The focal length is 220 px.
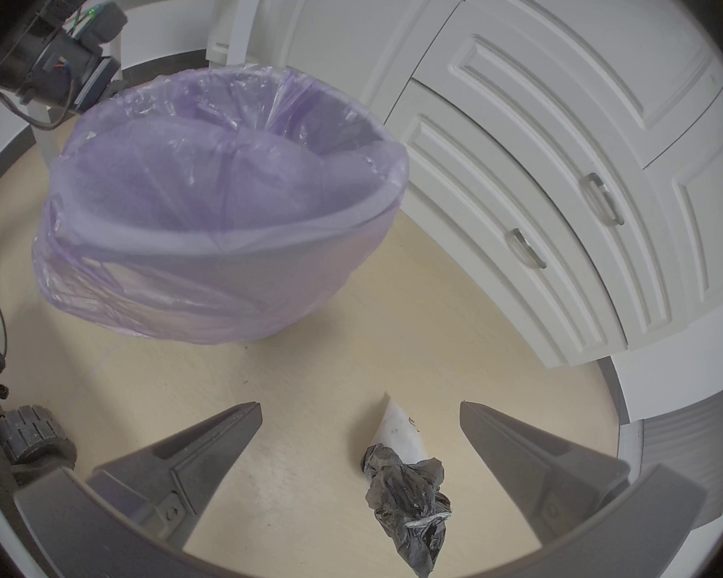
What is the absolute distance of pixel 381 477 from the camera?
0.172 meters

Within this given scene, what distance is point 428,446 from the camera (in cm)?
29.3

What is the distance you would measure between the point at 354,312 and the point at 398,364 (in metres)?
0.112

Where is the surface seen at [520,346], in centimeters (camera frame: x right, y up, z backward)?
(44.2, -15.3, -50.6)

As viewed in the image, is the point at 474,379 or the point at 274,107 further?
the point at 474,379

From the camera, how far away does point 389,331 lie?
1.176 feet

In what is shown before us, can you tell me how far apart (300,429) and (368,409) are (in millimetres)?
101

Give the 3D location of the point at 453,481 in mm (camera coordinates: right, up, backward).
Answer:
(163, -331, -277)

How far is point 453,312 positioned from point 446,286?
6.2cm

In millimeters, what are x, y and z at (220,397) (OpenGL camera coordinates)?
(-174, -132, -216)

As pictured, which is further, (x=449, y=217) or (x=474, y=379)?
(x=449, y=217)

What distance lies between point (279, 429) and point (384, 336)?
211 mm

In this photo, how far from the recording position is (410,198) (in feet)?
1.587

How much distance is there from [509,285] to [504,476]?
520 mm

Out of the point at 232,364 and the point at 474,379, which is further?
the point at 474,379

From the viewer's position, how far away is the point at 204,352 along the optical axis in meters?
0.232

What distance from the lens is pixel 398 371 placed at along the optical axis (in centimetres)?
33.2

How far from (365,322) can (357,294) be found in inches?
2.02

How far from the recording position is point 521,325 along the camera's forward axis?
0.503 meters

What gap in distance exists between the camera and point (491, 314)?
19.74 inches

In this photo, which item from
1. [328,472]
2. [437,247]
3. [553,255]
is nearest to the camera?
[328,472]

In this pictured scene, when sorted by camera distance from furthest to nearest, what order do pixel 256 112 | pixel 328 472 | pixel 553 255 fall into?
pixel 553 255 → pixel 328 472 → pixel 256 112

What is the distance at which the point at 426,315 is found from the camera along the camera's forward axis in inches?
16.08
